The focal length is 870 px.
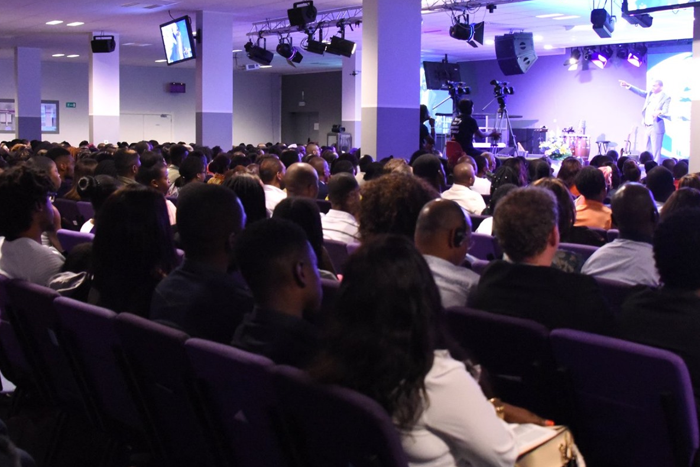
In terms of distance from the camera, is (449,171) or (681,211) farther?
(449,171)

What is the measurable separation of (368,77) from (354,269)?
406 inches

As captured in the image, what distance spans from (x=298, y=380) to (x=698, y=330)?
3.83ft

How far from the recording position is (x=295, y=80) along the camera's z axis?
102 feet

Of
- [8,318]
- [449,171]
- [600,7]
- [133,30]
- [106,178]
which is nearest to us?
[8,318]

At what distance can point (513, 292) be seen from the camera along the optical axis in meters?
2.97

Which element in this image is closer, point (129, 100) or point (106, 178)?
point (106, 178)

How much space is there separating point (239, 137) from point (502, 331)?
29.0 metres

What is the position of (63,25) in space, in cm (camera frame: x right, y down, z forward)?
(-596, -434, 1866)

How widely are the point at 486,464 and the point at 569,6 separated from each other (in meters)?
14.0

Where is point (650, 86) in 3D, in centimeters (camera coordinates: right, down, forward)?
(724, -354, 2062)

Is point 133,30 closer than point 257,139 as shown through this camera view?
Yes

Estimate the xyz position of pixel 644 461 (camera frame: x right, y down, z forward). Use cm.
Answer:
(85, 65, 246)

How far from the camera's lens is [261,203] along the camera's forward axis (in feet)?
16.0

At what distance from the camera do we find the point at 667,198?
6183 mm

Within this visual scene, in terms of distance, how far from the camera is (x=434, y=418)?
6.58 feet

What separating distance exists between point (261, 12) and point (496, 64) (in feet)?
37.2

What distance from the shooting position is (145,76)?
29465mm

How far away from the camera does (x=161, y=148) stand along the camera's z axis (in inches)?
542

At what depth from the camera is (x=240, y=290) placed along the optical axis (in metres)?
3.15

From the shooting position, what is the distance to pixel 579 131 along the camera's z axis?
22.7 m

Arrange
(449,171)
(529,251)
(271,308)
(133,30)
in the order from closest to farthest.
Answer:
(271,308) → (529,251) → (449,171) → (133,30)

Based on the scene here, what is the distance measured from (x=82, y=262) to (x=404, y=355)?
7.63ft
